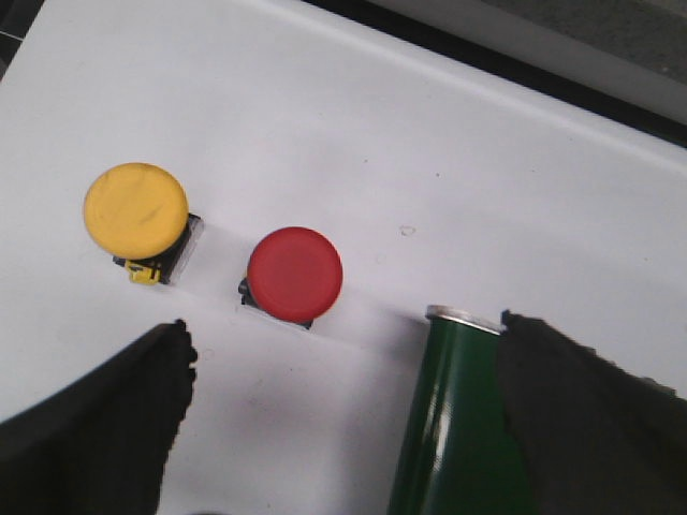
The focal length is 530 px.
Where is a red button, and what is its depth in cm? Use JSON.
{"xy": [293, 274], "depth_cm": 21.1}
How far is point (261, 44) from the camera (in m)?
0.32
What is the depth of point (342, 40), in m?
0.33
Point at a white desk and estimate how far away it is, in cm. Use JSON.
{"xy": [450, 161], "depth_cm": 32.0}
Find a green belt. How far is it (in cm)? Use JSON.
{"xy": [456, 418], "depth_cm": 21.7}
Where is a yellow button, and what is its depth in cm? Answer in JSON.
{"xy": [137, 209], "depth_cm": 20.6}
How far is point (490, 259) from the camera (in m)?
0.31
